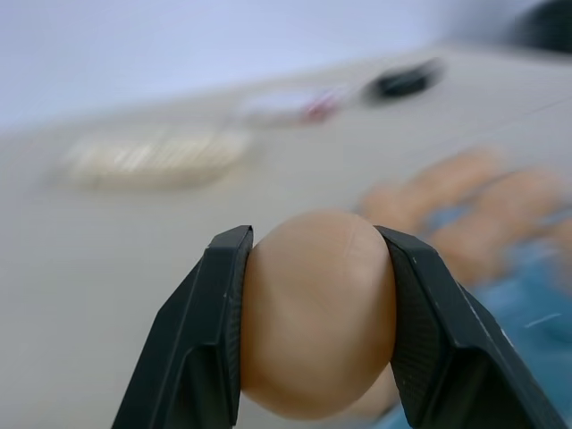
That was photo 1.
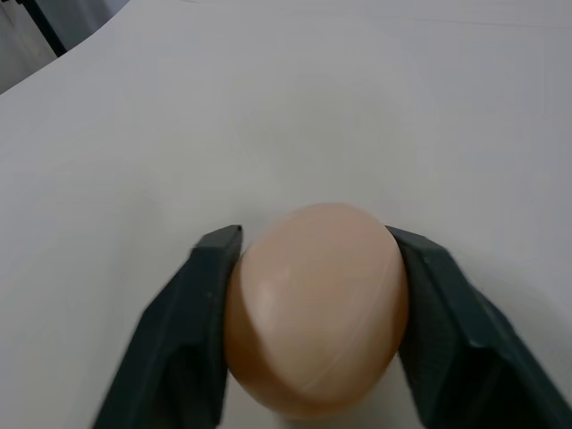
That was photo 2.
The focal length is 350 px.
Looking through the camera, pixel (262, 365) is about 0.066 m away.
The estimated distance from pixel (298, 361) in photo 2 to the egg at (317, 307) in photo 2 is 0.010 m.
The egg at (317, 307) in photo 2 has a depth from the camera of 0.066 m.
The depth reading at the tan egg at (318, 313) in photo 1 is 0.073 m.
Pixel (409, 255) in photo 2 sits 0.077 m from the camera.
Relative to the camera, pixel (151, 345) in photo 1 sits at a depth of 0.062 m.
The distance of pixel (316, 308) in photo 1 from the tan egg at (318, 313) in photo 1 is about 0.001 m.
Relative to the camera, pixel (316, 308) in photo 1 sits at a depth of 0.073 m.
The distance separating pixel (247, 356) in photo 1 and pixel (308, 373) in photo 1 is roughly 0.013 m.
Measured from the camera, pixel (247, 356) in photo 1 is 0.074 m away.
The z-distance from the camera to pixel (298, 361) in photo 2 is 0.064 m.
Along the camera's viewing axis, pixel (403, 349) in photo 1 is 0.074 m out.
